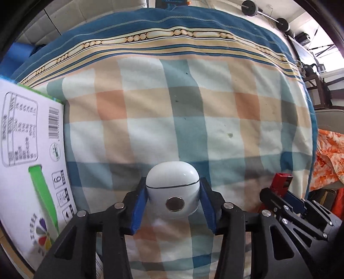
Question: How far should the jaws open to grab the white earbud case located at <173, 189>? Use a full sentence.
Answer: The real-world width of the white earbud case located at <173, 189> is close to 4.1 centimetres.

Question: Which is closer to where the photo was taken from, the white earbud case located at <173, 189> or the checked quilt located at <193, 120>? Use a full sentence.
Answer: Measured from the camera, the closer of the white earbud case located at <173, 189> and the checked quilt located at <193, 120> is the white earbud case.

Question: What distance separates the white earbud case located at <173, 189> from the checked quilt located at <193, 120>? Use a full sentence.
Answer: The white earbud case located at <173, 189> and the checked quilt located at <193, 120> sit about 7.3 centimetres from each other.

